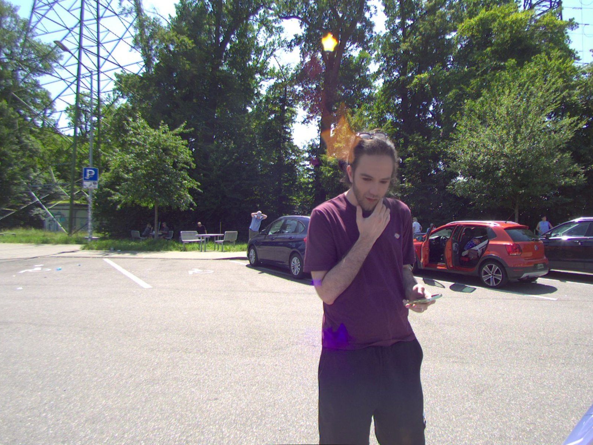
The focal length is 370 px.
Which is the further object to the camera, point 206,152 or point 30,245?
point 206,152

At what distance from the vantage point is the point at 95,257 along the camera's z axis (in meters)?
14.0

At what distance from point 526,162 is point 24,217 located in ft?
181

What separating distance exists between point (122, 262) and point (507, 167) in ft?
57.3

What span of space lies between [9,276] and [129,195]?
8991mm

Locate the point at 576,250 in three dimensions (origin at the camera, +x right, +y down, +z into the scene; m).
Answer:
(7.19, 0.70, 9.11)

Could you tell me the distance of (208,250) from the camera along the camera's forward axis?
17342mm

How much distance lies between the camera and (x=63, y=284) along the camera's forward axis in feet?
27.6

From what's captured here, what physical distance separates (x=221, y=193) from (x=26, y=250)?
1274 centimetres

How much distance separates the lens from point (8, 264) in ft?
39.3

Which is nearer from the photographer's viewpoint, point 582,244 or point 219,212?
point 582,244

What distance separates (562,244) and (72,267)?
1382cm

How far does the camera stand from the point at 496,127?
17012 mm

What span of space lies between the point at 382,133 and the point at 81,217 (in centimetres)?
4387

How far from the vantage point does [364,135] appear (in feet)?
4.72

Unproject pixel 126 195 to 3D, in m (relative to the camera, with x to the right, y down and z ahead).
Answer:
(-7.84, -1.23, 17.44)

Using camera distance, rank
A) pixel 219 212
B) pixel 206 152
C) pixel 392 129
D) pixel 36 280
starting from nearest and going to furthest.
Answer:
pixel 392 129 < pixel 36 280 < pixel 206 152 < pixel 219 212

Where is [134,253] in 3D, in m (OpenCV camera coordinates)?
(-6.68, 1.21, 15.57)

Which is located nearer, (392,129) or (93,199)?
(392,129)

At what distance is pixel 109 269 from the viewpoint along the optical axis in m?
10.8

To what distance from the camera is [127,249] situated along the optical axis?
16.7 metres

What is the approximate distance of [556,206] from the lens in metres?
19.3

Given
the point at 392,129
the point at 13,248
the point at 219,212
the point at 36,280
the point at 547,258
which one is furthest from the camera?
the point at 219,212
